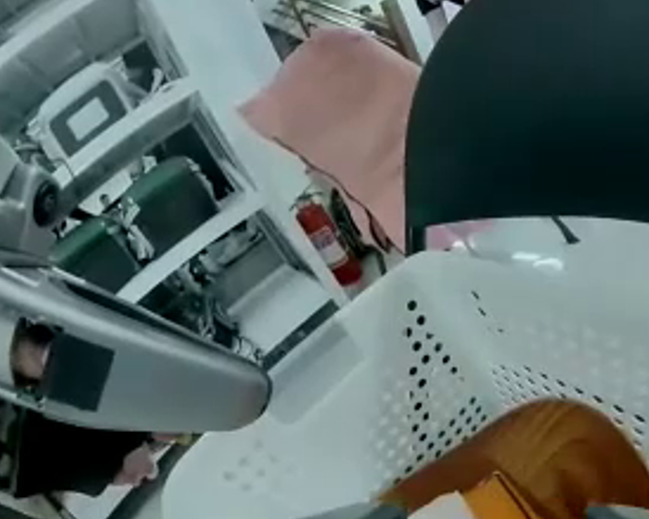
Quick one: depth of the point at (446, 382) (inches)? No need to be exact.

11 in

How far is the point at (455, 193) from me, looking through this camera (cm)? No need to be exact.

28 cm

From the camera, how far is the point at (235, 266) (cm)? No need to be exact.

198 cm

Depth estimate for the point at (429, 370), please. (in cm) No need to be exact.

28 cm

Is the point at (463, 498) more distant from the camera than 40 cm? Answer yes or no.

no

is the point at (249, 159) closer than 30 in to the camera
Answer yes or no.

no

